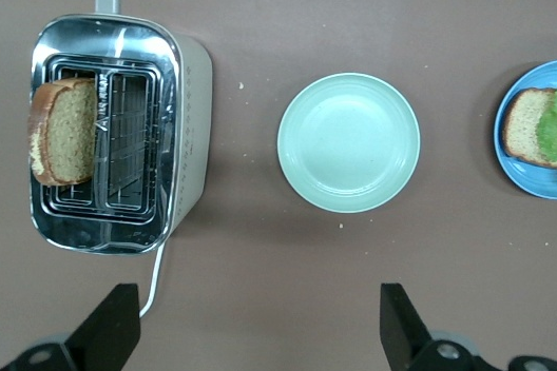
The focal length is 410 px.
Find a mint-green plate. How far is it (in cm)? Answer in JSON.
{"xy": [348, 142], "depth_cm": 58.7}
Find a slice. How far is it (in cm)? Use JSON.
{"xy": [62, 117], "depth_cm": 38.5}
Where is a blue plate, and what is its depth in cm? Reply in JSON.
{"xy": [544, 182], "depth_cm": 58.8}
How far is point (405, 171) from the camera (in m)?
0.579
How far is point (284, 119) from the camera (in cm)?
56.8
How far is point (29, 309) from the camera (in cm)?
63.8
